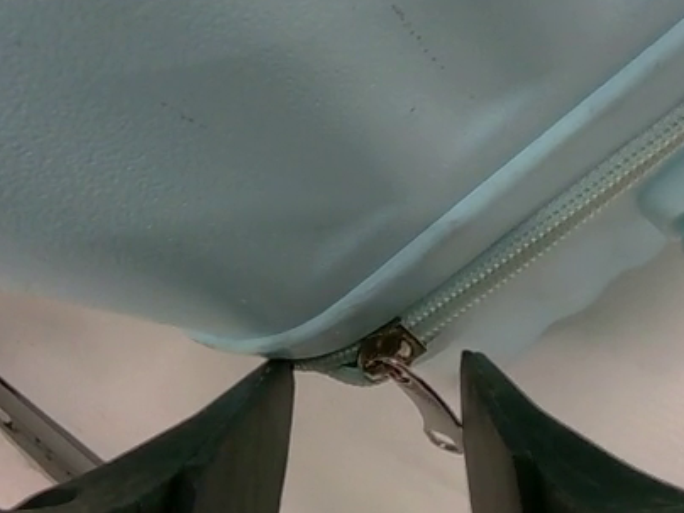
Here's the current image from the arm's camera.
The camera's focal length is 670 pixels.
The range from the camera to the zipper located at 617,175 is 12.1 cm.
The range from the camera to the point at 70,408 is 35.4 cm.
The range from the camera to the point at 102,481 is 8.2 cm.
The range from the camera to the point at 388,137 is 9.8 cm.
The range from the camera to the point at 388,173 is 10.4 cm.
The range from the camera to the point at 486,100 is 9.9 cm.
